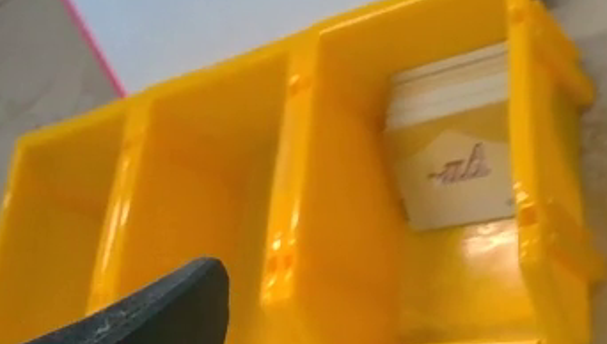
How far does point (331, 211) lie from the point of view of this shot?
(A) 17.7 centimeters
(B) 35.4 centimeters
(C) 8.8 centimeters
(B)

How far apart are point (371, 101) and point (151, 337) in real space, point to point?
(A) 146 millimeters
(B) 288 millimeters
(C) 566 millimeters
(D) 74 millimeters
(B)

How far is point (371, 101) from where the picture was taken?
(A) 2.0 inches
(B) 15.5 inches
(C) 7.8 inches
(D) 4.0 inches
(B)

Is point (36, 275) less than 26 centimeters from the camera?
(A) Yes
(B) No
(B)

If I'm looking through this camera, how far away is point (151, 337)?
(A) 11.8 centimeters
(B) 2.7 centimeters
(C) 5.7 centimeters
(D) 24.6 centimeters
(A)

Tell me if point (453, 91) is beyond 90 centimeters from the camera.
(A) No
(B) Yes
(A)

